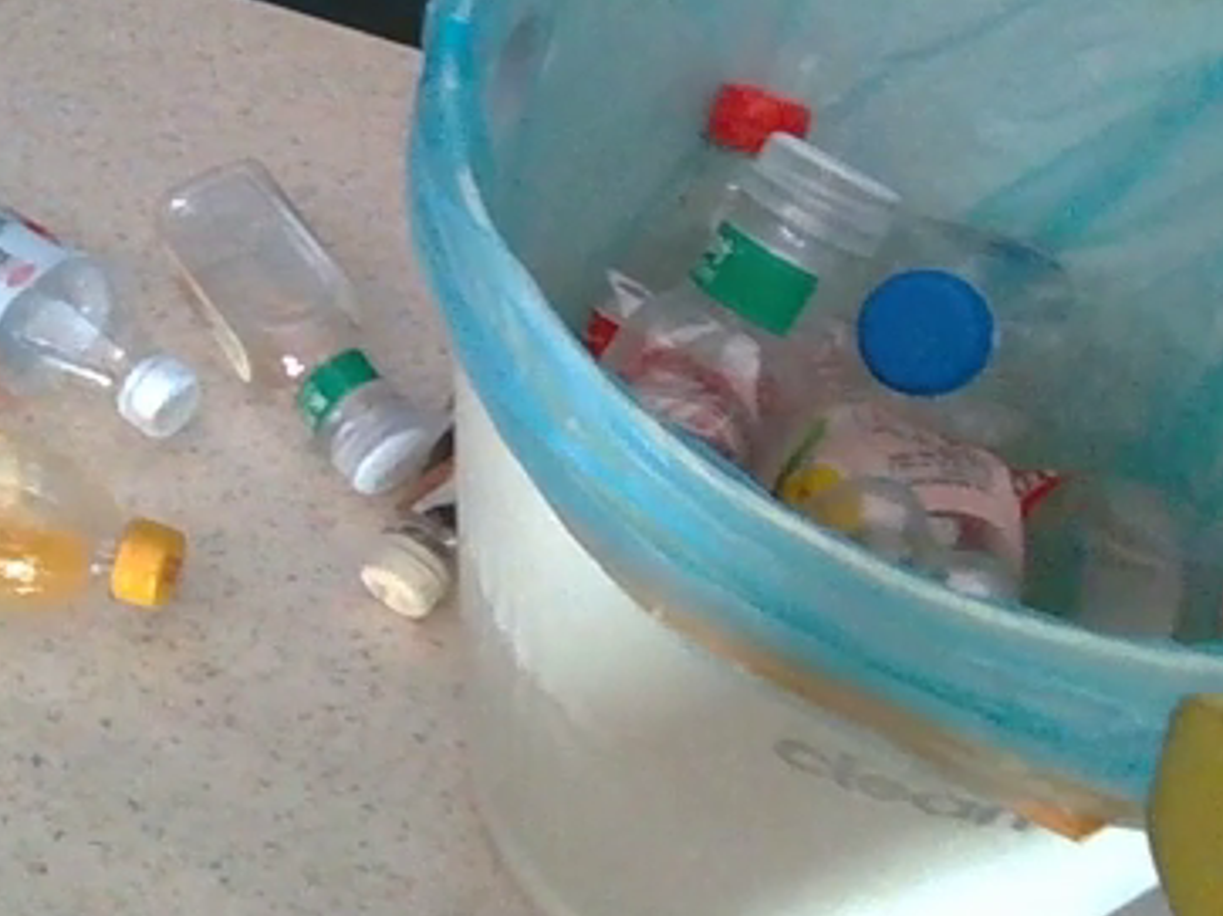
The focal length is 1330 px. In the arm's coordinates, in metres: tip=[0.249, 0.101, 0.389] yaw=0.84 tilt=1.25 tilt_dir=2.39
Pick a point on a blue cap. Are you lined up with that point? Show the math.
Blue cap: pixel (924, 329)
Spot straight below the gripper: below the image
Gap right in the image ~ 0.109 m
Gap up in the image ~ 0.173 m
Image right, in the arm's axes = (cos(yaw), sin(yaw)) = (cos(0.84), sin(0.84)) = (0.667, 0.745)
Image up, in the arm's axes = (-sin(yaw), cos(yaw)) = (-0.745, 0.667)
Move = gap right * image right + gap up * image up = 0.109 * (0.667, 0.745) + 0.173 * (-0.745, 0.667) = (-0.056, 0.197) m
New position = tip + move = (0.249, 0.101) + (-0.056, 0.197) = (0.193, 0.298) m
Length of the move = sqrt((-0.056)**2 + 0.197**2) = 0.205 m
Lined up (within 0.02 m)? 0.205 >= 0.02, so no
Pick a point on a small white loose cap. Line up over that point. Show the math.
Small white loose cap: pixel (403, 576)
Spot straight below the gripper: below the image
Gap right in the image ~ -0.015 m
Gap up in the image ~ 0.237 m
Image right, in the arm's axes = (cos(yaw), sin(yaw)) = (cos(0.84), sin(0.84)) = (0.667, 0.745)
Image up, in the arm's axes = (-sin(yaw), cos(yaw)) = (-0.745, 0.667)
Move = gap right * image right + gap up * image up = -0.015 * (0.667, 0.745) + 0.237 * (-0.745, 0.667) = (-0.187, 0.147) m
New position = tip + move = (0.249, 0.101) + (-0.187, 0.147) = (0.062, 0.248) m
Length of the move = sqrt((-0.187)**2 + 0.147**2) = 0.238 m
Already lined up (within 0.02 m)? 0.238 >= 0.02, so no
